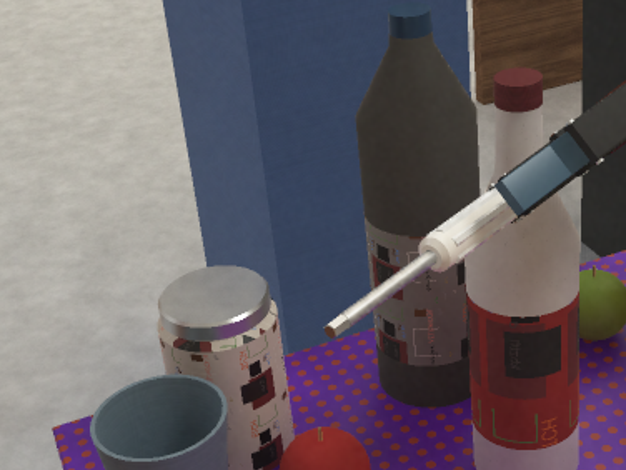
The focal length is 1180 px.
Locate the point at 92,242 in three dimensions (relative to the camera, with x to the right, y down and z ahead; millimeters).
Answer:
(-507, 17, 2758)

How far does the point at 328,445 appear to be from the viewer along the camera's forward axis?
81.1 centimetres

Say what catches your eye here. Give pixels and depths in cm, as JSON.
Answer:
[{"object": "bottle", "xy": [525, 319], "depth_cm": 75.8}, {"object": "jar", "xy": [233, 357], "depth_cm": 81.7}]

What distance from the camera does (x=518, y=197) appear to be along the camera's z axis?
22.65 inches

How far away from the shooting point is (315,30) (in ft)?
5.638

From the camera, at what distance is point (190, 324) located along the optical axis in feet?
2.656

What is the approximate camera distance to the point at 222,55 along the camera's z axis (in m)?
1.853

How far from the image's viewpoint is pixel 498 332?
2.529 feet

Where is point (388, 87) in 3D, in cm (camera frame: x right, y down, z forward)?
(5.3, -10.2, 81.8)

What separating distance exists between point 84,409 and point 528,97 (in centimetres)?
165.1

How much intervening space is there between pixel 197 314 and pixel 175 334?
0.020 meters

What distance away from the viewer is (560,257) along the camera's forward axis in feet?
2.438

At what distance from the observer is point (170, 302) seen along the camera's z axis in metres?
0.835
